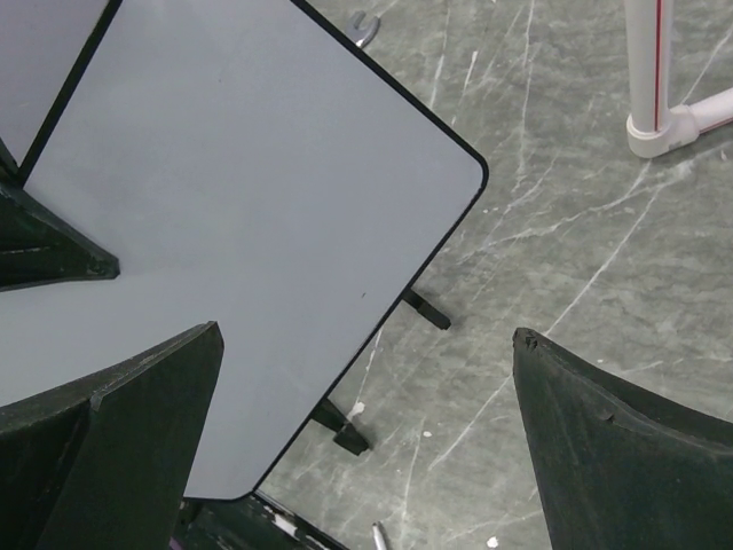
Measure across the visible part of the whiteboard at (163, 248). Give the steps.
Actual size ≈ 27.9 cm
Edges: (30, 178), (358, 352)
Size in the image = √((358 − 30)² + (352 − 178)²) = 371 px
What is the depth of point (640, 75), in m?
0.34
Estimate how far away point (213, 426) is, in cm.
42.8
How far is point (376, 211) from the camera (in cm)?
38.6
